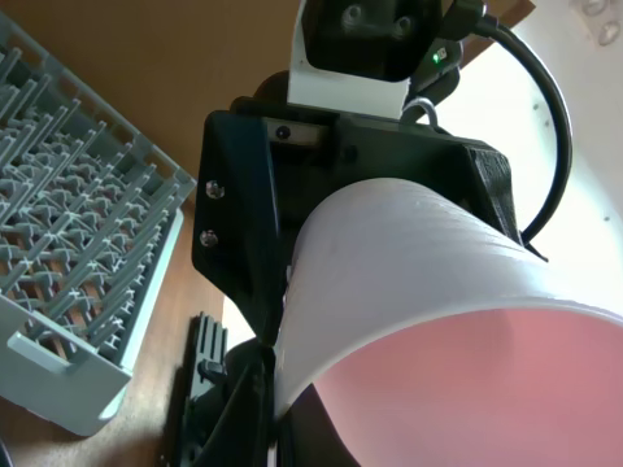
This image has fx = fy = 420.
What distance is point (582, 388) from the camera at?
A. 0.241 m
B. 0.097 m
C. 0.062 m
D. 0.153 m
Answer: B
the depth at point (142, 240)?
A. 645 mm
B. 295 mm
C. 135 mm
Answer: A
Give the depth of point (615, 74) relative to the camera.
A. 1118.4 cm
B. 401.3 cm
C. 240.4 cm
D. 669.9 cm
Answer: C
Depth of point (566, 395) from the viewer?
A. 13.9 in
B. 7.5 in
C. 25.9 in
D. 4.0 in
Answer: D
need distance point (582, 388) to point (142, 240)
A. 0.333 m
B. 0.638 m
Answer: B
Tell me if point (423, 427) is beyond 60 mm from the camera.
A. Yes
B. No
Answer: A
